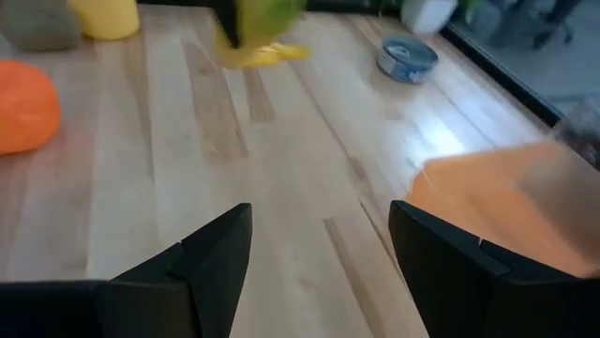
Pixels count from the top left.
For a robot that picked up the orange fruit at pixel (30, 101), which way would it carry it to reach the blue-labelled metal tin at pixel (407, 60), left or right in the frame?
=> right
With respect to the blue-labelled metal tin at pixel (407, 60), where is the orange fruit at pixel (30, 101) in depth from the camera: closer or farther?
=> closer
